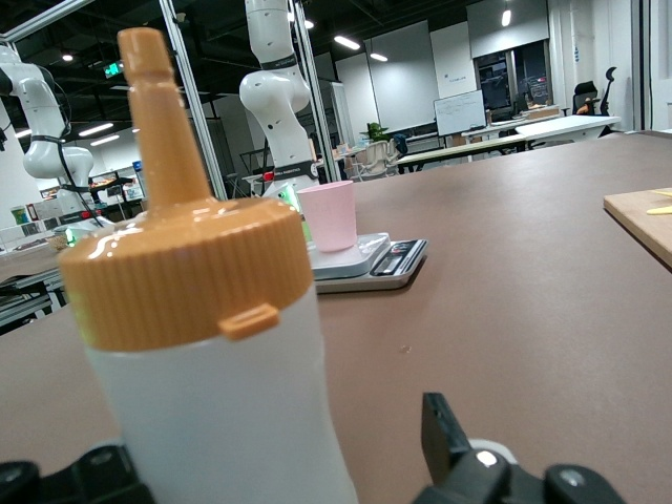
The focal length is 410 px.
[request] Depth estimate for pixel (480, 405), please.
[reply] Roughly 24.7cm from the viewpoint.
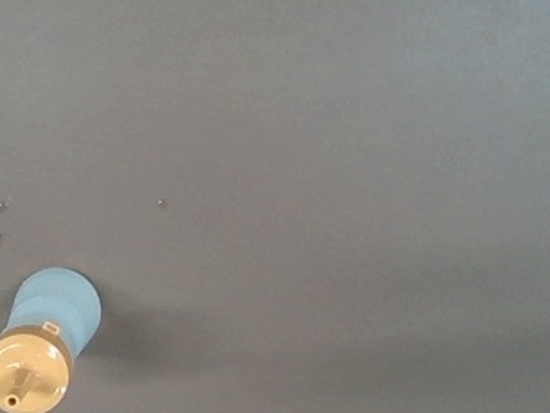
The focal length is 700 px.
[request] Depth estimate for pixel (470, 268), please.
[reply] Roughly 60.3cm from the viewpoint.
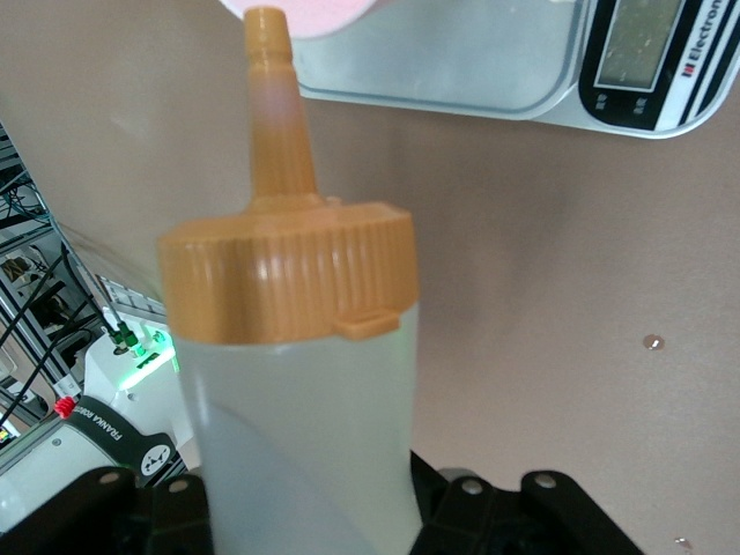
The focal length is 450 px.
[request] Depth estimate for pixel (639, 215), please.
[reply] Roughly 22.1cm from the viewpoint.
